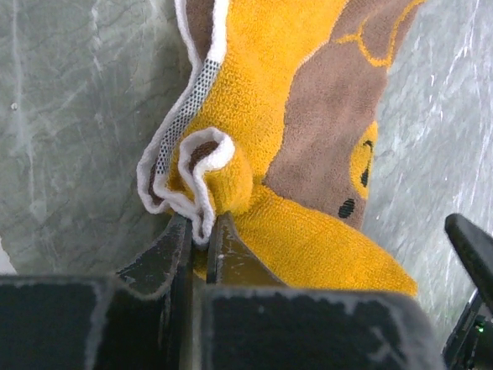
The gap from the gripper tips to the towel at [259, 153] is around 3.2 cm.
